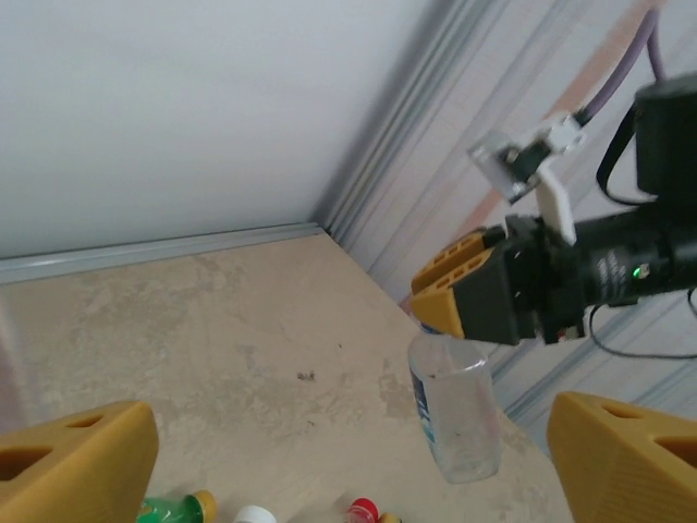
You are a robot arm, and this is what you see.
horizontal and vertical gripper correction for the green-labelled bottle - left 135 mm, then down 298 mm
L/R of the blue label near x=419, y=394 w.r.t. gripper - right
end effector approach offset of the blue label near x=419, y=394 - 170 mm
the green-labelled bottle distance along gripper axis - 173 mm
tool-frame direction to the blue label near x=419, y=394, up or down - down
